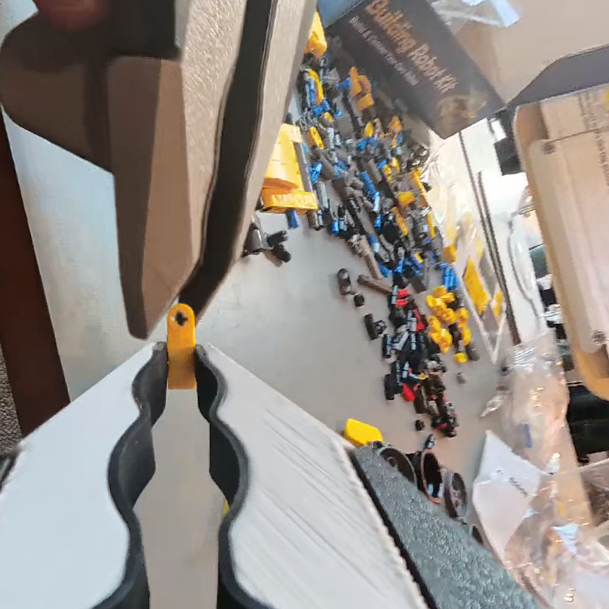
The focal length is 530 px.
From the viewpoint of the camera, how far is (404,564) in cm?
7.4

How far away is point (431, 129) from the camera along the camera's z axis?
1.876 feet

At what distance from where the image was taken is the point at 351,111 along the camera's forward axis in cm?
41.7

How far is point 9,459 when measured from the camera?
0.266 ft

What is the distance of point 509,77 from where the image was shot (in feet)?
1.950

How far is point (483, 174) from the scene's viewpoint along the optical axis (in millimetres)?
738

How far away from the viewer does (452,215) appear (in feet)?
1.889
